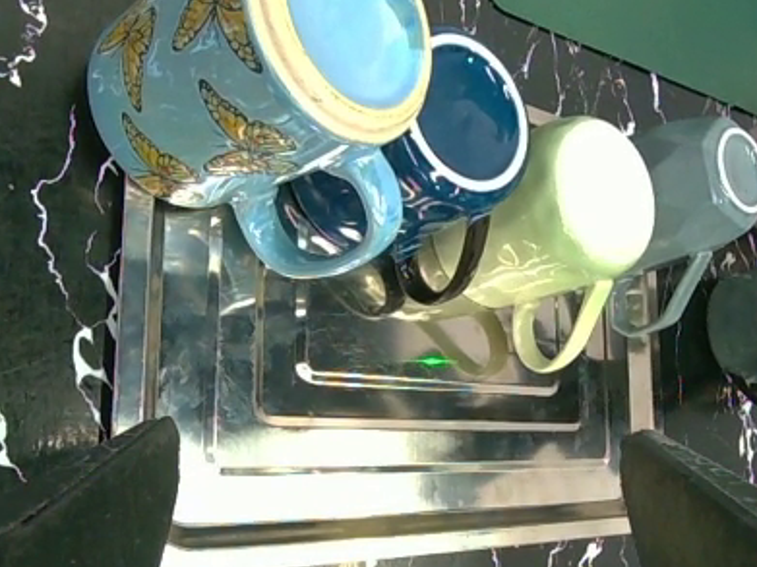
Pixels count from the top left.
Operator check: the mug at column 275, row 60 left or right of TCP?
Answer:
left
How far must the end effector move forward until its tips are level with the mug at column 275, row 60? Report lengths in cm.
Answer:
13.2
